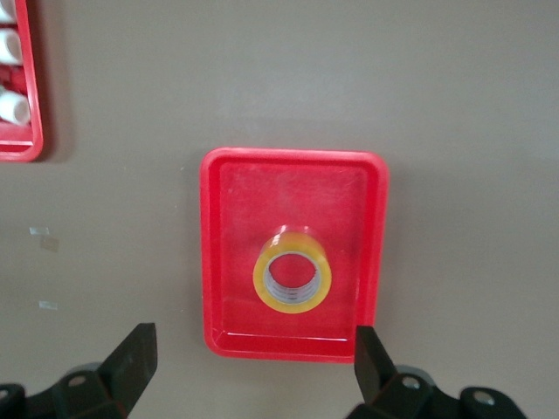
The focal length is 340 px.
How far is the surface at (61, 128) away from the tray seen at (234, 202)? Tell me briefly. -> The distance is about 11.0 inches.
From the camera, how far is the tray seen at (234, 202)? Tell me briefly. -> Estimated at 20.1 inches.
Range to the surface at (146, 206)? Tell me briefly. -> The camera is 20.5 inches from the surface at (146, 206).
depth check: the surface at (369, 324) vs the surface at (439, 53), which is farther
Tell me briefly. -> The surface at (369, 324) is the farther one.
